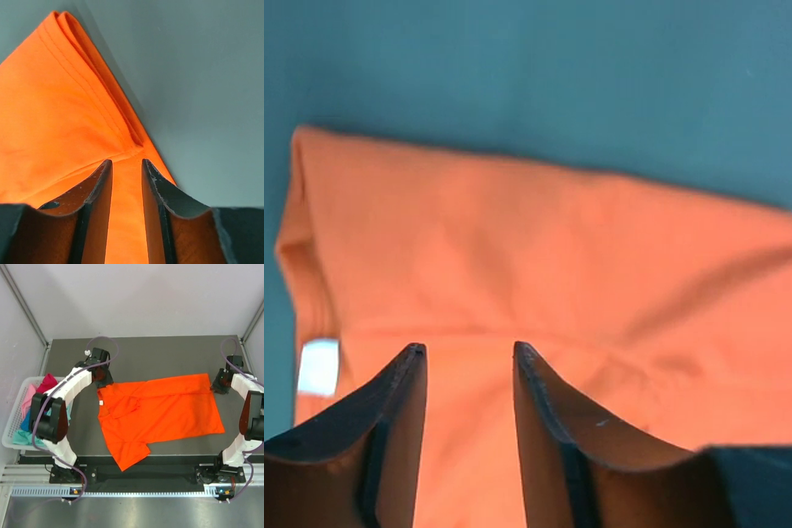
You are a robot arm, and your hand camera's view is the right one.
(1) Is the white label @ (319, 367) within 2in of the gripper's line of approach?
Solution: no
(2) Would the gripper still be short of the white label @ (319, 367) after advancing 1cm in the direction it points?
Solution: yes
